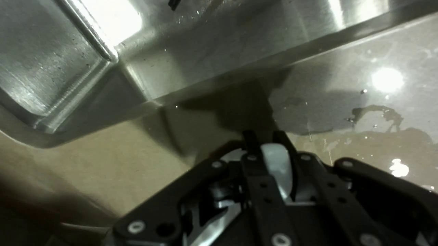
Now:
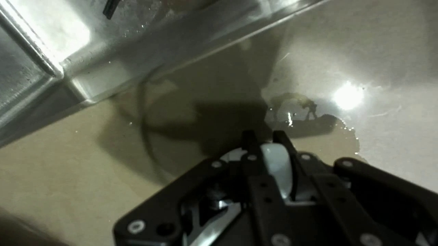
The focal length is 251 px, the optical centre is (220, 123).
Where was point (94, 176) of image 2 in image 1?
[160, 168]
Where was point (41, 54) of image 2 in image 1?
[97, 38]
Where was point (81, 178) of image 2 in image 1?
[148, 169]
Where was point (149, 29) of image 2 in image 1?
[204, 16]
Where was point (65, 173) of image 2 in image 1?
[133, 163]
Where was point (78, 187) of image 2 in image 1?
[143, 175]
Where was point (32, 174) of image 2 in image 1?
[104, 162]
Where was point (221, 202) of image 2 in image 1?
moved
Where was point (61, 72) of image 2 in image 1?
[116, 56]
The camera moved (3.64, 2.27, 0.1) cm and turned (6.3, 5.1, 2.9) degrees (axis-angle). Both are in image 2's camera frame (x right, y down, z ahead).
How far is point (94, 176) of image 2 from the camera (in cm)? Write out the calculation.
Same point in image 1: (160, 168)
Lens distortion: small
With the camera's turn undone = (160, 168) rotated by (-6.3, -5.1, -2.9) degrees = (137, 203)
Disparity in x = 137 − 94 = 43 px
Pixels from centre = 137 − 220 = -83 px
Depth = (focal length × move right − pixels from centre × move ahead) ÷ disparity = (251 × 3.64 − (-83) × 0.1) ÷ 43 = (913.64 − (-8.3)) ÷ 43 = 921.94 ÷ 43 = 21.4 cm
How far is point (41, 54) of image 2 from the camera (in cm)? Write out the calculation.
Same point in image 1: (97, 38)
Lens distortion: small
With the camera's turn undone = (97, 38) rotated by (-6.3, -5.1, -2.9) degrees = (69, 71)
Disparity in x = 69 − 41 = 28 px
Pixels from centre = 69 − 220 = -151 px
Depth = (focal length × move right − pixels from centre × move ahead) ÷ disparity = (251 × 3.64 − (-151) × 0.1) ÷ 28 = (913.64 − (-15.1)) ÷ 28 = 928.74 ÷ 28 = 33.2 cm
